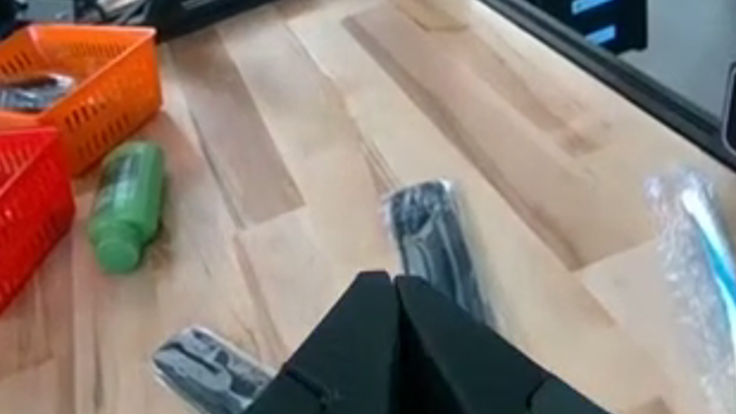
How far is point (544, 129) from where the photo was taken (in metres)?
0.430

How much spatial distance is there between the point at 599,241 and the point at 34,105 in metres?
0.371

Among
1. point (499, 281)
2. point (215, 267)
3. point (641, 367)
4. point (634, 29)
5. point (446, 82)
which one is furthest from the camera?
point (634, 29)

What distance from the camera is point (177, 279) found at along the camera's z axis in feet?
1.304

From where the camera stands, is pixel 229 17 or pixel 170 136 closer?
pixel 170 136

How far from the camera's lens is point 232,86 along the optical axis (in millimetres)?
569

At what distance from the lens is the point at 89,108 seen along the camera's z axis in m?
0.495

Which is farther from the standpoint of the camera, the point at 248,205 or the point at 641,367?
the point at 248,205

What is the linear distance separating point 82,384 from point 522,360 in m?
0.317

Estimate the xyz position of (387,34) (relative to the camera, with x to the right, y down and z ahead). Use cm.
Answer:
(1.4, -13.0, 57.9)

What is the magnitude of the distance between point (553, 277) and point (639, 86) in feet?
0.511

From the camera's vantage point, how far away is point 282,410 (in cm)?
6.7

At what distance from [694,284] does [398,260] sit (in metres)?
0.129

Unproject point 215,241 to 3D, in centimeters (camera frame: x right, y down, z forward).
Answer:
(-8.3, 1.9, 41.7)

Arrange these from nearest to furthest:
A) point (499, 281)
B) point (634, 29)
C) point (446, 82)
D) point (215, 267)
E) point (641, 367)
1. point (641, 367)
2. point (499, 281)
3. point (215, 267)
4. point (446, 82)
5. point (634, 29)

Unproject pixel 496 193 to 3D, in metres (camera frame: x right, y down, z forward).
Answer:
(0.064, -0.007, 0.395)

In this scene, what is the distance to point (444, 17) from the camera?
0.577m

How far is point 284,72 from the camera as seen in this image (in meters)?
0.567

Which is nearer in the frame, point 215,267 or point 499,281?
point 499,281

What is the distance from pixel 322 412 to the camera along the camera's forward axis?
6.7cm

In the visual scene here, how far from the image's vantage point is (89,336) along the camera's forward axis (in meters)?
0.376

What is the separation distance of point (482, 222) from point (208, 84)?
287mm
